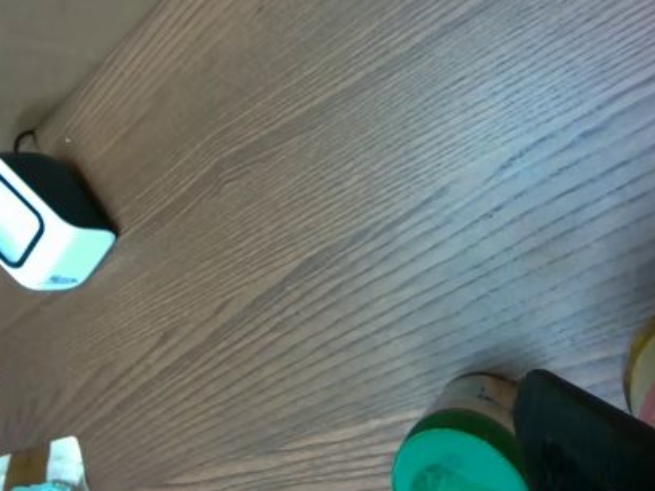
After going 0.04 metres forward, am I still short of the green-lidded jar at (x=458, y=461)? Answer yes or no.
Yes.
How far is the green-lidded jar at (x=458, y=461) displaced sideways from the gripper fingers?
Right by 9 centimetres.
